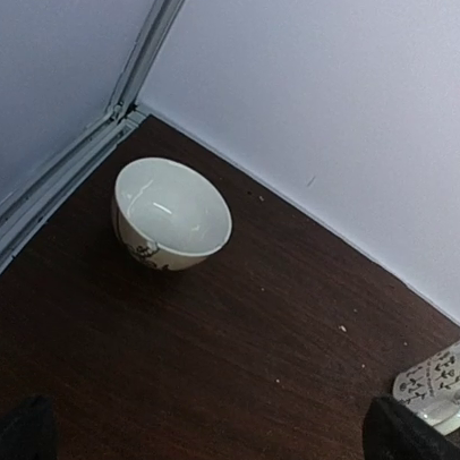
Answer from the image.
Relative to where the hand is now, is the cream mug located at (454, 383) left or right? The answer is right.
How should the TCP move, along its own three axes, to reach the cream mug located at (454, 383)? You'd move 274 mm right, 215 mm down and 177 mm forward.
